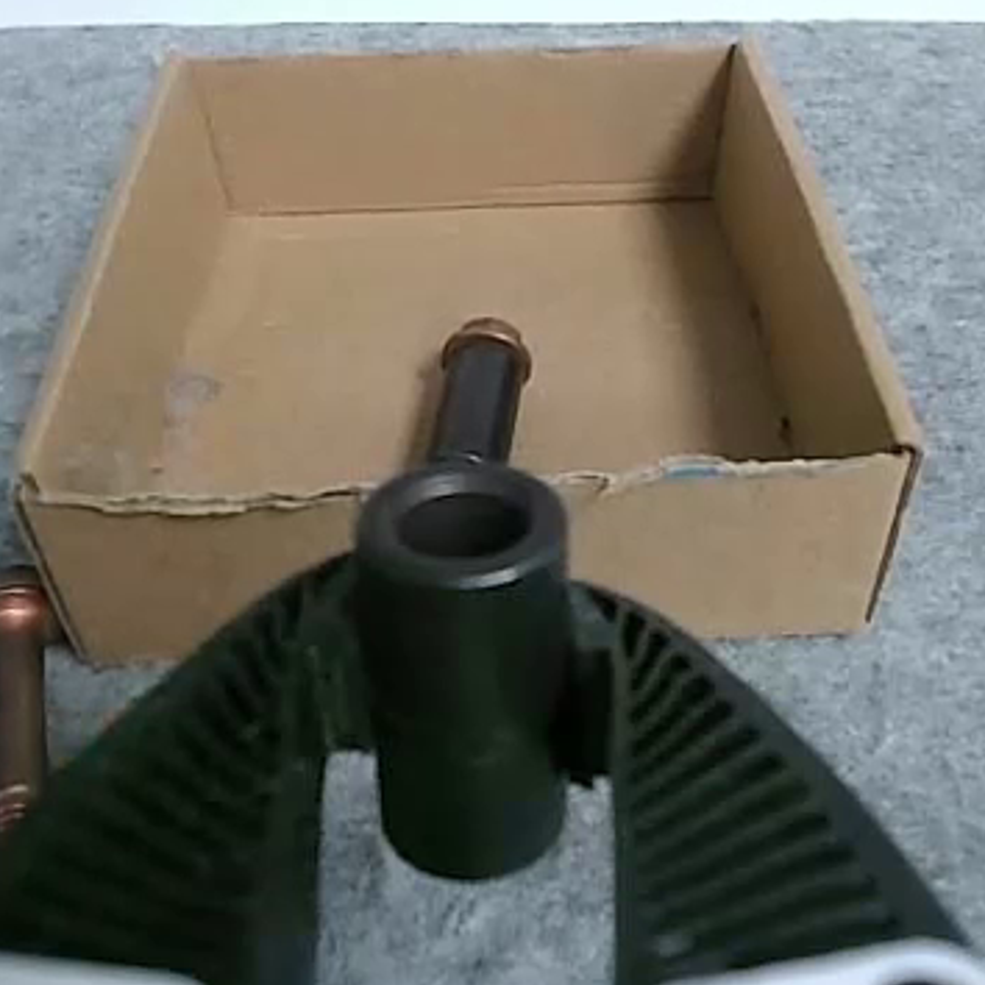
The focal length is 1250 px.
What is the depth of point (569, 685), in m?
0.12
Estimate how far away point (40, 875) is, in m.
0.08
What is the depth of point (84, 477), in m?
0.23
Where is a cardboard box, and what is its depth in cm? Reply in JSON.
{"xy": [315, 215], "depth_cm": 35.9}
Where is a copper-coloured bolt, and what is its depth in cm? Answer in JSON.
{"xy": [6, 621], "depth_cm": 23.6}
